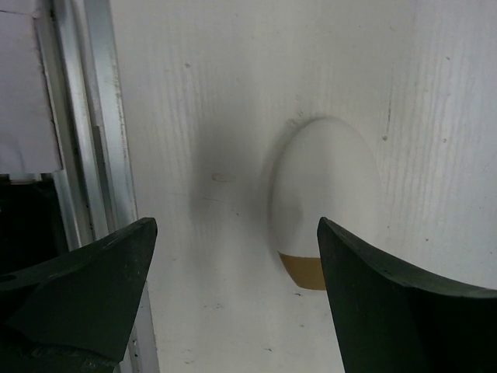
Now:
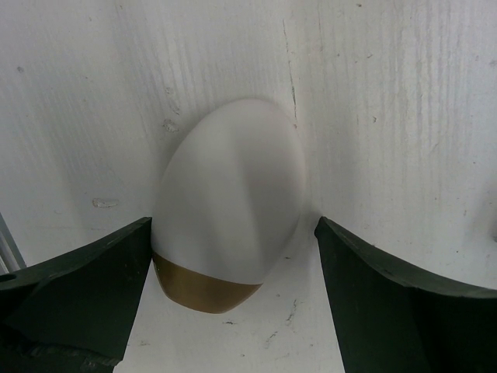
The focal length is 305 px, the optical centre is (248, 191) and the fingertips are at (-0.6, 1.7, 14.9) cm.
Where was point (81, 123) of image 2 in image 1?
[223, 113]
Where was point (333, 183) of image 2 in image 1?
[405, 185]
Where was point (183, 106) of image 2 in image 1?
[306, 110]
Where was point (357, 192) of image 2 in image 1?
[422, 195]
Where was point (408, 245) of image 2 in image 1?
[453, 243]
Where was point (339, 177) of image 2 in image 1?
[411, 181]
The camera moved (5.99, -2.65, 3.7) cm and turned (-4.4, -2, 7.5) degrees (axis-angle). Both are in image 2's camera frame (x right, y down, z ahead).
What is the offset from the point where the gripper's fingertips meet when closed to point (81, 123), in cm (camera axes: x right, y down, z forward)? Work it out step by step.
Match in image 1: (223, 113)
Lens distortion: small
With the camera's turn undone = (223, 113) rotated by (4.4, 2, -7.5) degrees = (222, 91)
Shift in x = 222 − 81 = 141 px
Pixels from centre = 222 − 248 = -26 px
Depth = (focal length × move right − pixels from centre × move ahead) ÷ shift = (305 × 5.99 − (-26) × 3.7) ÷ 141 = (1826.95 − (-96.2)) ÷ 141 = 1923.15 ÷ 141 = 13.6 cm
Right of the camera = (x − centre x) × depth ÷ focal length = (81 − 248) × 13.6 ÷ 305 = -7.4 cm
Down from the camera = (y − centre y) × depth ÷ focal length = (123 − 191) × 13.6 ÷ 305 = -3.0 cm
Offset = (right, down, depth) − fingertips = (-7.4, -3.0, 13.6) − (-0.6, 1.7, 14.9) = (-6.8, -4.7, -1.3) cm
Would the fingertips close on that exact spot? no
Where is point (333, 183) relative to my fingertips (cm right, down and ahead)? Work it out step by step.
Match in image 1: (405, 185)
Lens distortion: small
With the camera's turn undone = (405, 185) rotated by (4.4, 2, -7.5) degrees = (416, 139)
Shift in x = 416 − 333 = 83 px
Pixels from centre = 416 − 248 = 168 px
Depth = (focal length × move right − pixels from centre × move ahead) ÷ shift = (305 × 5.99 − 168 × 3.7) ÷ 83 = (1826.95 − 621.6) ÷ 83 = 1205.35 ÷ 83 = 14.5 cm
Right of the camera = (x − centre x) × depth ÷ focal length = (333 − 248) × 14.5 ÷ 305 = 4.0 cm
Down from the camera = (y − centre y) × depth ÷ focal length = (183 − 191) × 14.5 ÷ 305 = -0.4 cm
Offset = (right, down, depth) − fingertips = (4.0, -0.4, 14.5) − (-0.6, 1.7, 14.9) = (4.6, -2.1, -0.4) cm
Would the fingertips close on that exact spot? maybe
